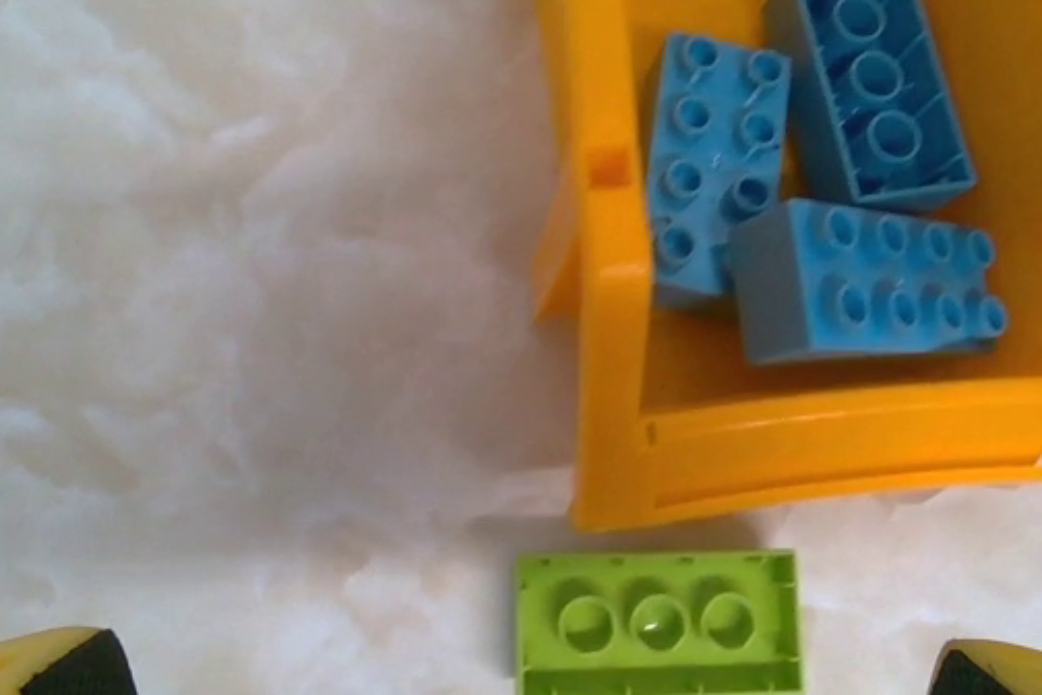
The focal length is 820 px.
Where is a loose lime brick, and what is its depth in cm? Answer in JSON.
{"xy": [656, 625], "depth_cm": 18.2}
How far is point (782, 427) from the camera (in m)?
0.156
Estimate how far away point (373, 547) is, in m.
0.187
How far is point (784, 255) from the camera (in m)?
0.167
